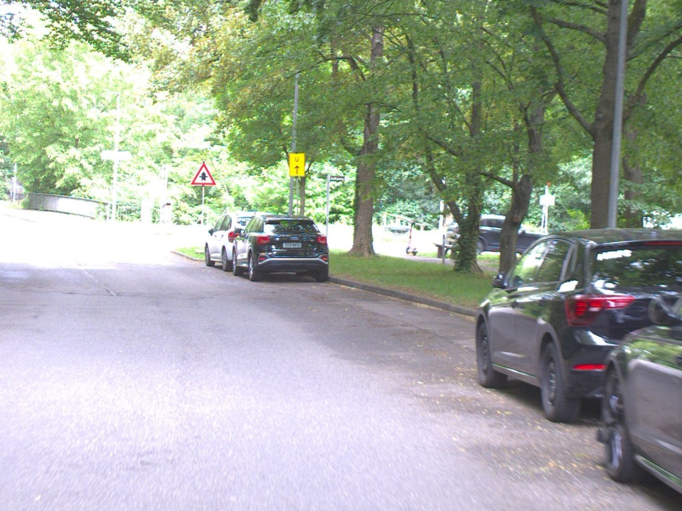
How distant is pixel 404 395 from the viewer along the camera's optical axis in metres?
14.3

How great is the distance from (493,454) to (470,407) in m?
2.72

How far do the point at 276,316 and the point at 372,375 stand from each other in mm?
8514

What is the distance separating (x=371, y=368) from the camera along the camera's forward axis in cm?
1664

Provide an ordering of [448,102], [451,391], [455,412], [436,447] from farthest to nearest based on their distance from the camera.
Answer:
1. [448,102]
2. [451,391]
3. [455,412]
4. [436,447]

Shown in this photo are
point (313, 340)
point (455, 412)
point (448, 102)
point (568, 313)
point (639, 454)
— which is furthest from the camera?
point (448, 102)

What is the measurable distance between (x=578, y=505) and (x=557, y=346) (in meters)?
3.78

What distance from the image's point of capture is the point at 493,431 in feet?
38.9

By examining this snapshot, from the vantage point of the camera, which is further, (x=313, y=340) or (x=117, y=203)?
(x=117, y=203)

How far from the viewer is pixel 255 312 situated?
84.1 feet

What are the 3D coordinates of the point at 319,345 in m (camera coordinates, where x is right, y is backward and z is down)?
(-0.25, -19.54, 1.07)

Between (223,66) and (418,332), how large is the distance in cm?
2632

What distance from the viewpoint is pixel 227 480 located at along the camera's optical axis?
9.50 metres

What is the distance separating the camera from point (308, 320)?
24041 mm

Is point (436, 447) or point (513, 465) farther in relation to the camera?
point (436, 447)

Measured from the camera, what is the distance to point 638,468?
360 inches

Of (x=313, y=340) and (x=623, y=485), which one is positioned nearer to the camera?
(x=623, y=485)

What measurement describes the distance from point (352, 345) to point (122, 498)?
10793 mm

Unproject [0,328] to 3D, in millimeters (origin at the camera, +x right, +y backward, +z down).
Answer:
(-4504, -21652, 962)

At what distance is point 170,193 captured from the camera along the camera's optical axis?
77218 millimetres

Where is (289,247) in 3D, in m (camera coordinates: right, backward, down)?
(-1.15, -36.70, -0.17)

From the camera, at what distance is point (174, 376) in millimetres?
15870

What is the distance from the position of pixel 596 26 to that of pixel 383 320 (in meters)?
11.8
